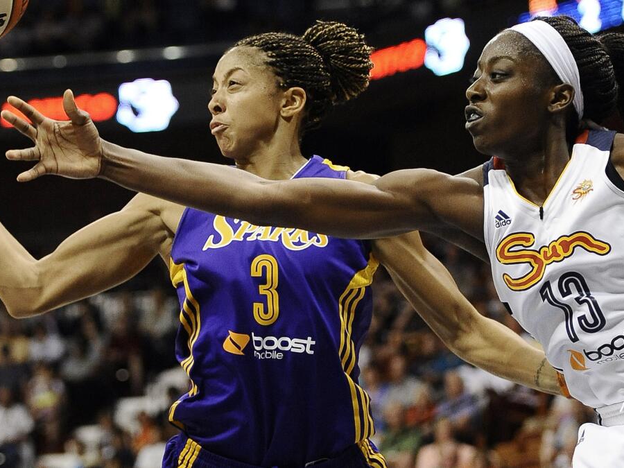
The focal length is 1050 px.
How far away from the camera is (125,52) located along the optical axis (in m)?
15.1

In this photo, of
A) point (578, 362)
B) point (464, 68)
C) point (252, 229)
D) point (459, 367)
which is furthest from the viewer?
point (464, 68)

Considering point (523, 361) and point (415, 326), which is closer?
point (523, 361)

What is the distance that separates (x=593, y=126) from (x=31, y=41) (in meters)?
14.1

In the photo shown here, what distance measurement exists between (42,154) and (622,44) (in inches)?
65.5

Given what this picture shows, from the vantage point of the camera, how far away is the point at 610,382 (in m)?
2.75

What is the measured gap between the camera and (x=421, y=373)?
9.33 m

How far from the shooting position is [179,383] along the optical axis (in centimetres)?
1188

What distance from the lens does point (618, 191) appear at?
8.93 ft

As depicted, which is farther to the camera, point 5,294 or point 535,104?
point 5,294

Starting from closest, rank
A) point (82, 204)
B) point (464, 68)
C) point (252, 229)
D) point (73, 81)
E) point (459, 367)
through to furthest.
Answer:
point (252, 229) → point (459, 367) → point (464, 68) → point (73, 81) → point (82, 204)

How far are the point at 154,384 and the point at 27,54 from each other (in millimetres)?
6164

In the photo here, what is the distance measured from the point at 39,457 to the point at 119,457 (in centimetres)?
184

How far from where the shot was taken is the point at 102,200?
18.2 meters

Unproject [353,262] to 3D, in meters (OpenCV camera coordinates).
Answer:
(0.14, 0.09, 3.41)

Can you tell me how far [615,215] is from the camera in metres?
2.72

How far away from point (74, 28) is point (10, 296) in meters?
13.3

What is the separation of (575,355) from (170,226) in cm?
147

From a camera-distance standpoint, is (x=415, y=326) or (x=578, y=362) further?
(x=415, y=326)

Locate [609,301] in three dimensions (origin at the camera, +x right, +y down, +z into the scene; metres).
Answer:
(0.75, 0.17, 2.68)

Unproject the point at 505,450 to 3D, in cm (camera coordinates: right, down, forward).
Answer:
(146, 163, 796)

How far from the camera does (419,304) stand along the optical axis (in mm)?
3647

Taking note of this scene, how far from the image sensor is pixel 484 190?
9.68 ft
